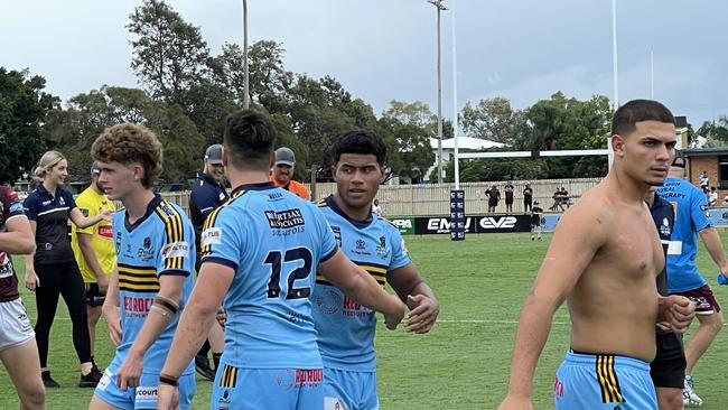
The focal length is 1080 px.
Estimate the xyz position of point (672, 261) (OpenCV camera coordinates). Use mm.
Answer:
(2575, 472, 8977)

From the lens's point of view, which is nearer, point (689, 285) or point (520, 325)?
point (520, 325)

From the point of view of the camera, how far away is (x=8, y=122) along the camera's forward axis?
7144 cm

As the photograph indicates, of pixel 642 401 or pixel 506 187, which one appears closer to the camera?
pixel 642 401

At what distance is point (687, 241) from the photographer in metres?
9.15

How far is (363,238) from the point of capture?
562 centimetres

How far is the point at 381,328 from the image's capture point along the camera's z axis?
14.5 m

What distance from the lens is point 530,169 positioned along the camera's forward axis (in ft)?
256

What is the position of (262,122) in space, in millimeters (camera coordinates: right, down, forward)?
(-439, -357, 4660)

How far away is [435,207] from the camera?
201 feet

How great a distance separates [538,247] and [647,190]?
90.4 feet

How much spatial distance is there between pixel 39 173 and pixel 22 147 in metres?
65.9

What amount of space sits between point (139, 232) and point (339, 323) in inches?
45.8

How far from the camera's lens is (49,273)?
10805 millimetres

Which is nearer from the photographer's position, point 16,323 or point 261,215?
point 261,215

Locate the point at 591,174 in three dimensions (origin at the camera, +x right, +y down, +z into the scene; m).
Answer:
(15.62, -2.11, 73.75)

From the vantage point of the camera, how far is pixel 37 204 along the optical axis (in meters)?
10.9

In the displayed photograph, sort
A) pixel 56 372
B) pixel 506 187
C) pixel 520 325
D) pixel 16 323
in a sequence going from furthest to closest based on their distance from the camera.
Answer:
pixel 506 187 → pixel 56 372 → pixel 16 323 → pixel 520 325

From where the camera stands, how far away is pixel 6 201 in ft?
22.5

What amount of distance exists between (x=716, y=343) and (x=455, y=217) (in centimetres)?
2492

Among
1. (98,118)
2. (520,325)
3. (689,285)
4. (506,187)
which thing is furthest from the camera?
(98,118)

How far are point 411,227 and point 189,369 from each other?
36710 millimetres

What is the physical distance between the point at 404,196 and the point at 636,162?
5809 centimetres
